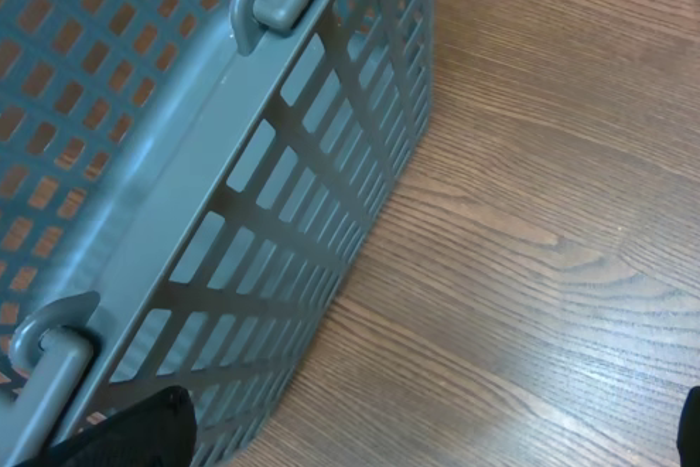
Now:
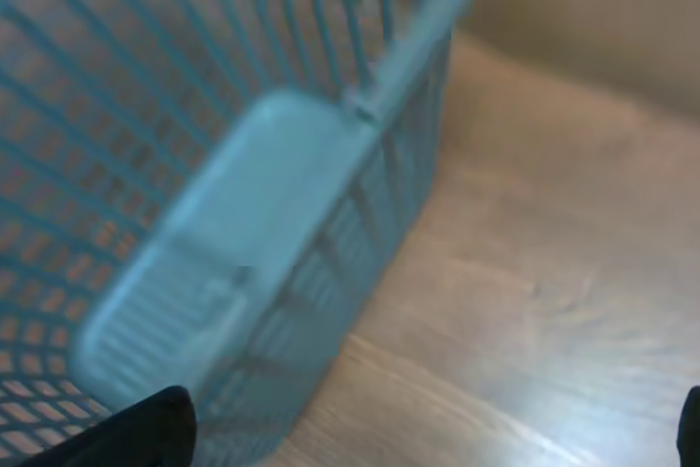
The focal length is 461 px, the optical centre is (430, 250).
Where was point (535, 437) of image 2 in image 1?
[554, 415]
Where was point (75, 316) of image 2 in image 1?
[26, 288]
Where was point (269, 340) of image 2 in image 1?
[188, 349]
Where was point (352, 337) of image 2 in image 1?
[340, 301]
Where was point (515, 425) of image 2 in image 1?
[531, 401]
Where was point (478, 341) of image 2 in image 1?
[488, 304]
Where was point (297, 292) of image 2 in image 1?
[221, 283]
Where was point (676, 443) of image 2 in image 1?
on the gripper
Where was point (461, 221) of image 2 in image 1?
[467, 158]
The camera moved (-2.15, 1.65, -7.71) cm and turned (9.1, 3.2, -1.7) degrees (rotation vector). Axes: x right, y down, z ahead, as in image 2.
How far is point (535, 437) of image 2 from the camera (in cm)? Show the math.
Same point in image 1: (554, 415)
Lens distortion: small
Corrected for the turn = (554, 415) rotated by (-9.1, -3.2, 1.7) degrees = (528, 504)
Shift in y = 504 - 437 = 67 px
Pixels from centre = 504 - 250 = 254 px
Depth = (focal length * move down - pixels from centre * move ahead) / shift = (461 * 1.65 - 254 * (-7.71)) / 67 = (760.65 - (-1958.34)) / 67 = 2718.99 / 67 = 40.6 cm
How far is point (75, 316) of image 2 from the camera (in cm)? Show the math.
Same point in image 1: (26, 288)
Lens distortion: small
Corrected for the turn = (26, 288) rotated by (-9.1, -3.2, 1.7) degrees = (-35, 354)
Shift in x = -35 - 75 = -110 px
Pixels from centre = -35 - 430 = -465 px
Depth = (focal length * move right - pixels from centre * move ahead) / shift = (461 * (-2.15) - (-465) * (-7.71)) / (-110) = (-991.15 - 3585.15) / (-110) = -4576.3 / (-110) = 41.6 cm
